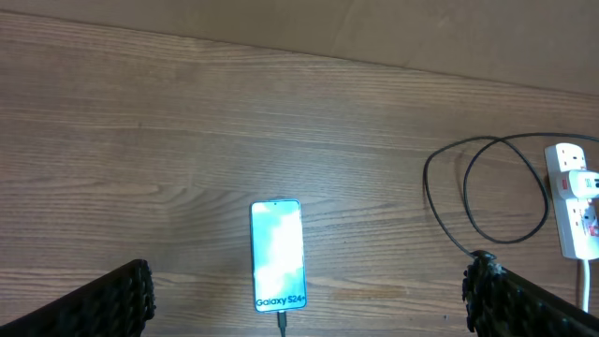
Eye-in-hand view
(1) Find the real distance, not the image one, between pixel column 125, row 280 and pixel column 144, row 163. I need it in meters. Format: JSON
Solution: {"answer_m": 0.424}
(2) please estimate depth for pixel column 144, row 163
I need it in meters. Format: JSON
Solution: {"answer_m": 0.457}
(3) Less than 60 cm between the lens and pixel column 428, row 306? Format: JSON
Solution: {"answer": true}
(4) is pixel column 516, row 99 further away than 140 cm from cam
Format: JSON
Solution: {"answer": false}
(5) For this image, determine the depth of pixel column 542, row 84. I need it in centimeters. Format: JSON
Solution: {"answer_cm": 60.9}
